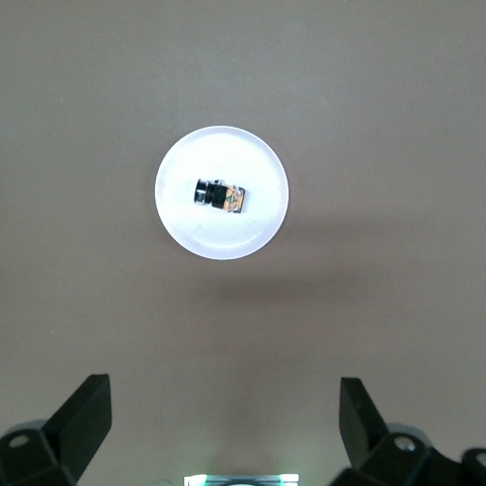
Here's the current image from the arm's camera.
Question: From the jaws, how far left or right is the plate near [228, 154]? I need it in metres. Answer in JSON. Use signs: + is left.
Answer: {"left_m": 0.022}

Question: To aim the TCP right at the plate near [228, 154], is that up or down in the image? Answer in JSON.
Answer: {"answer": "up"}

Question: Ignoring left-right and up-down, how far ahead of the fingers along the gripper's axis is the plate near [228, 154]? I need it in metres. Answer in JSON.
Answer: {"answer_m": 0.401}

